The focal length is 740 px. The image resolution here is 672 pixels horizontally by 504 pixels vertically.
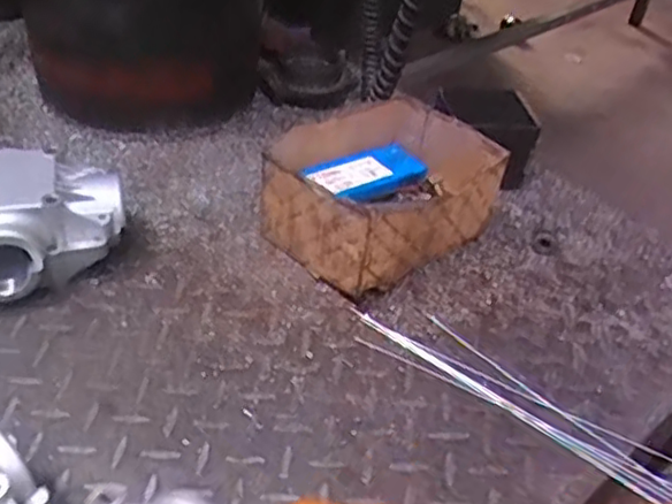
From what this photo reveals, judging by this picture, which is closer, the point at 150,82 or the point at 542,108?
the point at 150,82

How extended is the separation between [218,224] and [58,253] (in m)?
0.16

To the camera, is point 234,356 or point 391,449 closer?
point 391,449

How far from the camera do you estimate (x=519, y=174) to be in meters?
0.86

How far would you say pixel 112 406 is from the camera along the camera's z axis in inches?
22.19

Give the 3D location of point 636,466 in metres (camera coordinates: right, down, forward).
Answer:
(0.230, 0.164, 0.562)

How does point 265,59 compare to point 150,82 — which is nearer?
point 150,82

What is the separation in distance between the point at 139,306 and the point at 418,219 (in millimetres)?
257

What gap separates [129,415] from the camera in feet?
1.83

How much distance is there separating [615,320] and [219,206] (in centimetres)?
40.8

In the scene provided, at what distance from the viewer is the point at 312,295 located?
0.68m

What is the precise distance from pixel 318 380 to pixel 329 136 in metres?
0.27

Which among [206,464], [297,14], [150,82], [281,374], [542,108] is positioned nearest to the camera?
[206,464]

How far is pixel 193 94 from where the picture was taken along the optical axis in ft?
2.76

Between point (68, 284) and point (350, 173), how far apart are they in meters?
0.29

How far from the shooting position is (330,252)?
2.144 feet

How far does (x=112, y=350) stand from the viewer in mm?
608

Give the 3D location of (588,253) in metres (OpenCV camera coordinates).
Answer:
(0.262, 0.002, 0.764)

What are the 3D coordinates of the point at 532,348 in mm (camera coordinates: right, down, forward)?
(174, 85, 653)

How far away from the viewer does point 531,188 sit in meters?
0.85

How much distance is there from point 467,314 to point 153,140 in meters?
0.42

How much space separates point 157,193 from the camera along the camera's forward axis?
780 millimetres

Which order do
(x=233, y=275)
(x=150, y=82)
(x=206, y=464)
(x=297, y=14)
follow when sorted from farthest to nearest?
1. (x=297, y=14)
2. (x=150, y=82)
3. (x=233, y=275)
4. (x=206, y=464)
